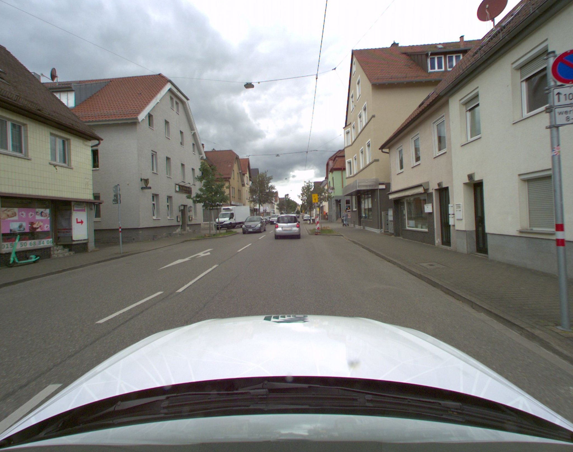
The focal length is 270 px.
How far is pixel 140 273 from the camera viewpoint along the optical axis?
751 cm

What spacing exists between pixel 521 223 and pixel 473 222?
2056 millimetres

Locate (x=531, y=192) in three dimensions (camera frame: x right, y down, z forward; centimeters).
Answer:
(551, -75, 611)

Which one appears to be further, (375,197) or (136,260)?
(375,197)

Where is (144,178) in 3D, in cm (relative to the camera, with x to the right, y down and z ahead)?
(-946, -314, 1749)

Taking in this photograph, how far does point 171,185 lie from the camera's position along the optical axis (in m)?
21.8

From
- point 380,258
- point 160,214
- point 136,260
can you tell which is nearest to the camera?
point 380,258

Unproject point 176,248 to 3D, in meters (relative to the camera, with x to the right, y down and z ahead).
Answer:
(-5.70, 1.12, 13.81)

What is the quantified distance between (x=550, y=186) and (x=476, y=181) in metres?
2.72

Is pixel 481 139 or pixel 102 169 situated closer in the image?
pixel 481 139

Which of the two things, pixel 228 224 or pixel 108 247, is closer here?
pixel 108 247

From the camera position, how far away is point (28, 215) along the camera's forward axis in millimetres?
10305

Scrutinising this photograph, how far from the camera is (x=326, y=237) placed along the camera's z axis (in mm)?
17156

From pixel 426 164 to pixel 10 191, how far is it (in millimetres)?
15543

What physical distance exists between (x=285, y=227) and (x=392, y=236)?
240 inches

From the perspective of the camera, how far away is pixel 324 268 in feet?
24.5

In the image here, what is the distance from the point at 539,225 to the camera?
5.97m

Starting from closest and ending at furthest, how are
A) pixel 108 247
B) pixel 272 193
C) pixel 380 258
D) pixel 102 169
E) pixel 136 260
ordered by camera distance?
pixel 380 258 < pixel 136 260 < pixel 108 247 < pixel 102 169 < pixel 272 193

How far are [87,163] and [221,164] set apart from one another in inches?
1157

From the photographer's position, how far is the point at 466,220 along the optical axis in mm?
8381

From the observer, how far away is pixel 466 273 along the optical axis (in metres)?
6.02

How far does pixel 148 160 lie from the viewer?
18.7m

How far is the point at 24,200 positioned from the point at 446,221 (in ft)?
55.2
